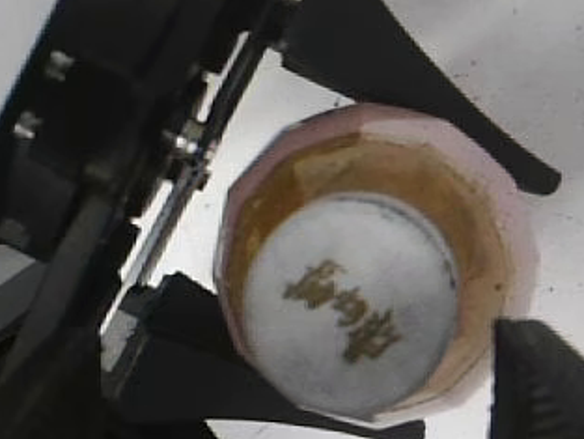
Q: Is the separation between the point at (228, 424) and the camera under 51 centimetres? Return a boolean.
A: True
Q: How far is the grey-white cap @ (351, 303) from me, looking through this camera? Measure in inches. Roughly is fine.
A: Seen from the camera, the grey-white cap @ (351, 303) lies at a depth of 5 inches.
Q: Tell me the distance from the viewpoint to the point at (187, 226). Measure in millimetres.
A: Measured from the camera, the point at (187, 226) is 351 millimetres away.
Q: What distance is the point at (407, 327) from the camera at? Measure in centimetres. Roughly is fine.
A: The point at (407, 327) appears at a camera distance of 12 centimetres.
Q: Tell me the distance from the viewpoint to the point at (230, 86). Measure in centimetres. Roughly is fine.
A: The camera sees the point at (230, 86) at a depth of 20 centimetres.
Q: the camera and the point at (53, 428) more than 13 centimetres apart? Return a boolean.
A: False
